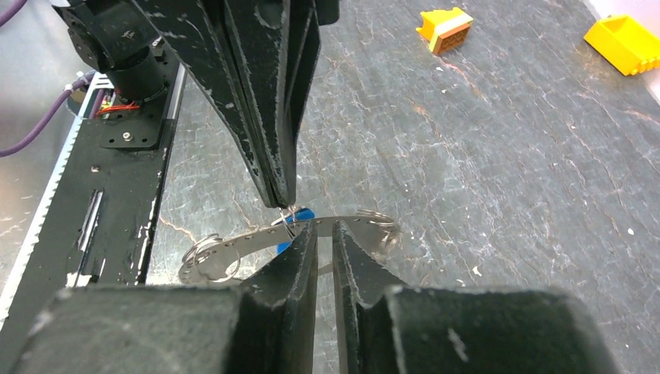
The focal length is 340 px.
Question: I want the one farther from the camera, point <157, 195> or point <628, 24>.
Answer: point <628, 24>

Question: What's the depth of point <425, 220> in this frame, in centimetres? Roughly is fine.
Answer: 39

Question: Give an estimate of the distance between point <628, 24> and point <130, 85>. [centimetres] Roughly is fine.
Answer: 76

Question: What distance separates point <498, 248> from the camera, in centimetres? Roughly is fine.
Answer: 38

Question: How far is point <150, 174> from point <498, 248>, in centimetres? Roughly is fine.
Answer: 42

